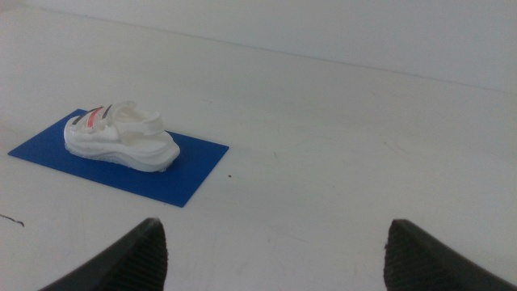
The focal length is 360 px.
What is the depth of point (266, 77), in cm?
54.5
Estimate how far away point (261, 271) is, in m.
0.27
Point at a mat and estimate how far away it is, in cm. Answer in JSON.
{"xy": [194, 165], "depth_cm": 36.4}
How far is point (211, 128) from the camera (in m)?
0.42
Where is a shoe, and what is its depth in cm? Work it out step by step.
Pixel: (121, 141)
Endpoints: (67, 120), (178, 146)
Size in pixels = sqrt((178 - 67)^2 + (146 - 120)^2) = 114 px
Actual size ≈ 11.5 cm
Distance from the camera = focal length * actual size / size in pixels = 360 * 11.5 / 114 = 36.3 cm
